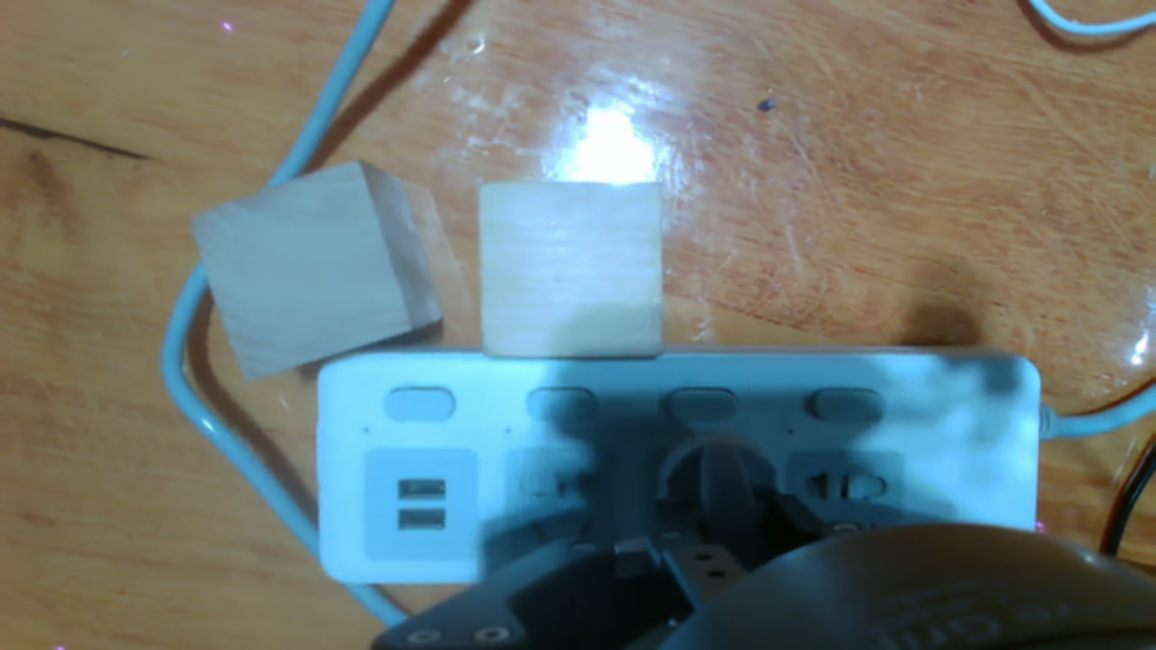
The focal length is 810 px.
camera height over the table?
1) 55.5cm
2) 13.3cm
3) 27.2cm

3

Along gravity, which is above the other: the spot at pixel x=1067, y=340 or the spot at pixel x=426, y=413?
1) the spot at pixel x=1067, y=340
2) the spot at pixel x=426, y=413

2

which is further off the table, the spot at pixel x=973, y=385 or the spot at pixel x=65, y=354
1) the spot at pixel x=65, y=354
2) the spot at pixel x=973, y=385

2

